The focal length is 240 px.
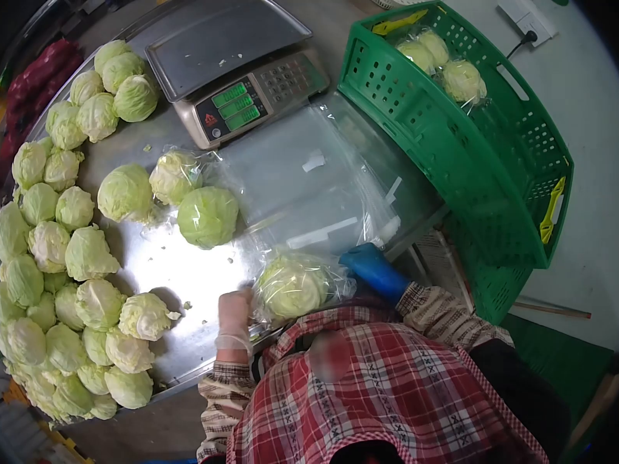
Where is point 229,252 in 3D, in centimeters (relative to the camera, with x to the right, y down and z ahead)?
(-16.8, 4.4, 48.0)

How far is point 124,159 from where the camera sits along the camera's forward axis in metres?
0.453

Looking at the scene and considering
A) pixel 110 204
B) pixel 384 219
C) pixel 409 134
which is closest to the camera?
pixel 110 204

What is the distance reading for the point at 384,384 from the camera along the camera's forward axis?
184 millimetres

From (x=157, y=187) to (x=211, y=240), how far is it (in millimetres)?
146

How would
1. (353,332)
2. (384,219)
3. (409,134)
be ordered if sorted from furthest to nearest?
1. (384,219)
2. (409,134)
3. (353,332)

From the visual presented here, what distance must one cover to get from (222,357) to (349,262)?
273mm

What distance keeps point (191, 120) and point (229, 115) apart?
0.081m

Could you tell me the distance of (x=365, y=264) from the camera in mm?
403

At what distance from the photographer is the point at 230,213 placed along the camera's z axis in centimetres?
41.7

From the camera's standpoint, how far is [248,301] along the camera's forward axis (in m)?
0.406

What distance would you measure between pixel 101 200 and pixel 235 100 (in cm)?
34.7

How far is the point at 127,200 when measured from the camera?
1.159 feet

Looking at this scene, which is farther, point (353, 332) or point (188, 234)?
point (188, 234)

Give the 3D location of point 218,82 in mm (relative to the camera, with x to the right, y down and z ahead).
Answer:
(-180, -311, 393)

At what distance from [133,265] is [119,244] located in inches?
2.63

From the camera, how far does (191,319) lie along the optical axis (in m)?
0.479

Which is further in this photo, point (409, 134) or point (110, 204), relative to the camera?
point (409, 134)

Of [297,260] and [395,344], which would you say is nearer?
[395,344]

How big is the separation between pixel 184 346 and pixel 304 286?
0.359m

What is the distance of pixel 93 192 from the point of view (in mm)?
423

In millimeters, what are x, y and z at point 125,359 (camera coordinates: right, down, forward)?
(-388, 276, 339)

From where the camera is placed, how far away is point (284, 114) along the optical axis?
0.479 meters
